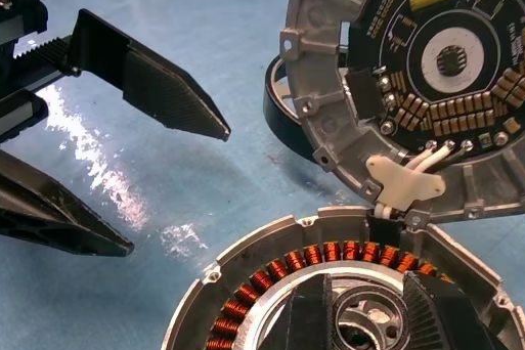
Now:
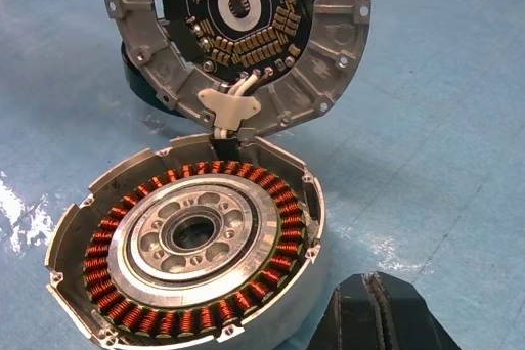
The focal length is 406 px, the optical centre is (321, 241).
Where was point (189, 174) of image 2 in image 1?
[335, 256]
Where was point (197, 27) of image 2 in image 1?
[385, 79]
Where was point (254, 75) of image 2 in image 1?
[445, 147]
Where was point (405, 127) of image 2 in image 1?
out of view
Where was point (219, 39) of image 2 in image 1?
[411, 98]
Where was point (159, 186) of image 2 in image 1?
[297, 268]
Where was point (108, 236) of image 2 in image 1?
[233, 329]
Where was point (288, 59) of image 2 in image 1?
[500, 136]
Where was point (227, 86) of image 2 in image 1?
[406, 156]
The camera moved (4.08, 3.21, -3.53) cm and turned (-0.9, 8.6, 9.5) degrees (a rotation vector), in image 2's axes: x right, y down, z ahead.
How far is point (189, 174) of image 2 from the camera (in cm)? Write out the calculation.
In image 1: (335, 256)
Lens distortion: small
Without the rotation = (335, 256) rotated by (0.9, -8.6, -9.5) degrees = (276, 252)
Disparity in x = 276 - 189 = 87 px
Pixels from centre = 276 - 321 = -45 px
Depth = (focal length · move right - pixels from centre · move ahead) / disparity = (406 · 4.08 - (-45) · (-3.53)) / 87 = (1656.48 - 158.85) / 87 = 1497.63 / 87 = 17.2 cm
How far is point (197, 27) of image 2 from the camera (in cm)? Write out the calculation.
In image 1: (385, 79)
Lens distortion: small
Without the rotation = (385, 79) rotated by (0.9, -8.6, -9.5) degrees = (296, 69)
Disparity in x = 296 - 197 = 99 px
Pixels from centre = 296 - 321 = -25 px
Depth = (focal length · move right - pixels from centre · move ahead) / disparity = (406 · 4.08 - (-25) · (-3.53)) / 99 = (1656.48 - 88.25) / 99 = 1568.23 / 99 = 15.8 cm
